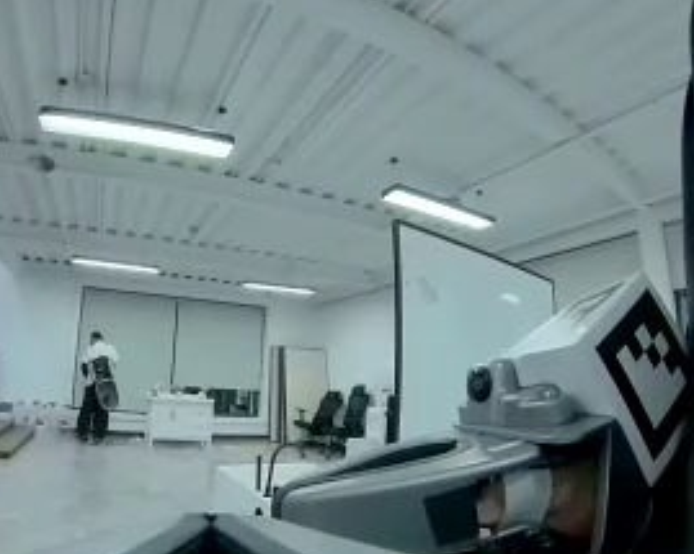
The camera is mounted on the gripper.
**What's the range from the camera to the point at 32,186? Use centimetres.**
Its depth is about 290.5 centimetres.

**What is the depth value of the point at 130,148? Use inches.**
105.6 inches from the camera.

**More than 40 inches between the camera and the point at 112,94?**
Yes.

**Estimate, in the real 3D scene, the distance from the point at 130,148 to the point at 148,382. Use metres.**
I get 3.349 metres.

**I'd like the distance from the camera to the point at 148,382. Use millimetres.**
4649 millimetres or so.

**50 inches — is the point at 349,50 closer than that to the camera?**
No.

